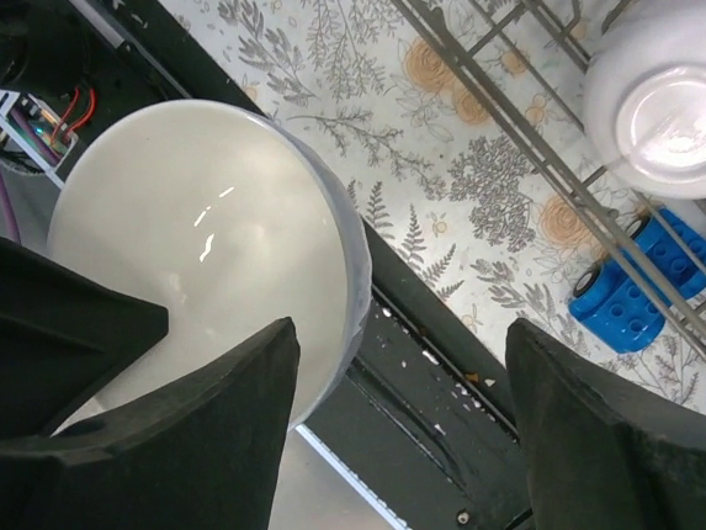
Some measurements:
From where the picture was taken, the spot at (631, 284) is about 13in away.
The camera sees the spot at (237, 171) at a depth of 8in.
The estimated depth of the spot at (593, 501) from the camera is 3in.
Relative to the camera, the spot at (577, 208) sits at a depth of 14in.
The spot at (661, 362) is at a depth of 15in.
